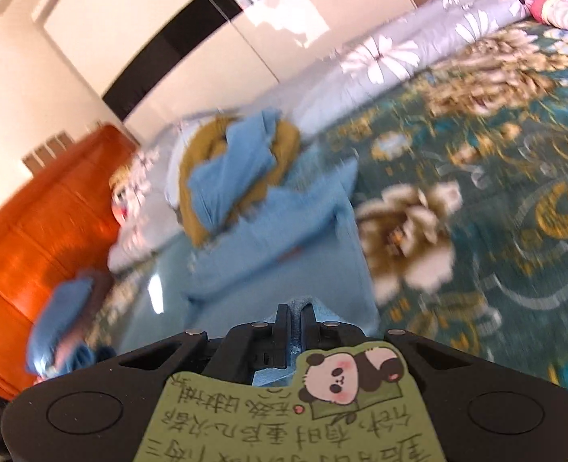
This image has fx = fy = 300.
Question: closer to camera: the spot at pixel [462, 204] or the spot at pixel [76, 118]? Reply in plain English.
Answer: The spot at pixel [462, 204], I think.

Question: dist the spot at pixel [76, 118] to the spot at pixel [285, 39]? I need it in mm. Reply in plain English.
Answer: Estimated: 1487 millimeters.

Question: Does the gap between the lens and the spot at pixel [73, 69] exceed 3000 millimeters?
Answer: no

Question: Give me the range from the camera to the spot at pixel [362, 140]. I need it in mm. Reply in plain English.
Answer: The camera is 515 millimeters from the spot at pixel [362, 140].

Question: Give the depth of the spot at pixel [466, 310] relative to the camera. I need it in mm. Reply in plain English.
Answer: It's roughly 192 millimeters from the lens.

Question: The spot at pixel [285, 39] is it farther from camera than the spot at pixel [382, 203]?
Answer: yes

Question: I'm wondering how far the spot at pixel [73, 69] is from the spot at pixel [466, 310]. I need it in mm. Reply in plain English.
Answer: My estimate is 2680 millimeters.

